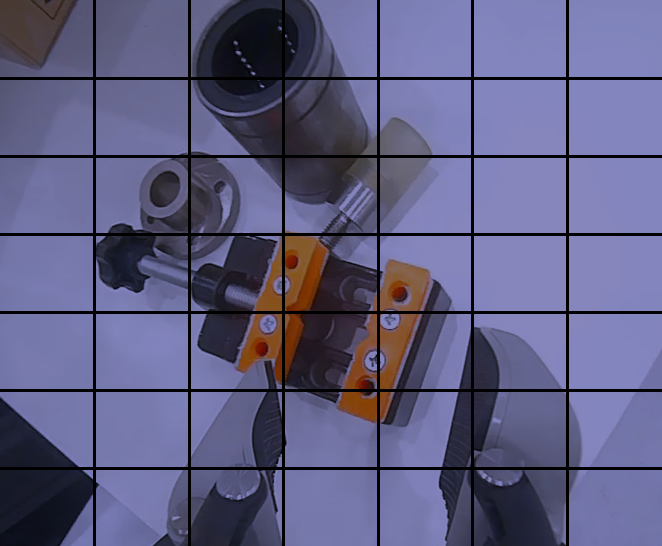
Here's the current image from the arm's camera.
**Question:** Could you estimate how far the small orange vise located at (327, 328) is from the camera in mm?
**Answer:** 189

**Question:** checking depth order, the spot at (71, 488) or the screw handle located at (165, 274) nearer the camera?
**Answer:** screw handle located at (165, 274)

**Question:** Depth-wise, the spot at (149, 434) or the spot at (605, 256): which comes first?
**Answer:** spot at (605, 256)

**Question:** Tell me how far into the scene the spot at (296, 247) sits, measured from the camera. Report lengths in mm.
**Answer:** 182

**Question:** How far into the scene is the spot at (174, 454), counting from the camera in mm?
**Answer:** 224

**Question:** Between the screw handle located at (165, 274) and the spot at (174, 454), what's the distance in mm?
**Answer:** 89

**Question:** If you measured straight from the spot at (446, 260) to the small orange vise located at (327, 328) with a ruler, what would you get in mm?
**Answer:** 63

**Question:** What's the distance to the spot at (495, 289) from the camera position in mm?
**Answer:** 197

